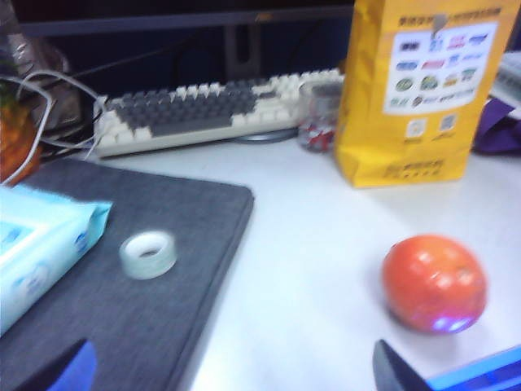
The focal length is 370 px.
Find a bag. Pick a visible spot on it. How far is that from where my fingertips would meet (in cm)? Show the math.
Where the fingertips would meet: pixel (231, 344), depth ≈ 9.5 cm
Bag: pixel (424, 59), depth ≈ 37.4 cm
Forward = object depth − fingertip depth = 37.4 − 9.5 = 27.9 cm
Right of the fingertips ≈ 16.7 cm
Down from the fingertips ≈ -17.6 cm
Total distance = √(forward² + right² + down²) = √(27.9² + 16.7² + (-17.6)²) = 37.0 cm
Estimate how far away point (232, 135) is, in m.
0.57
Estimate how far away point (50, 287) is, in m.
0.31
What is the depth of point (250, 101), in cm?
60.9
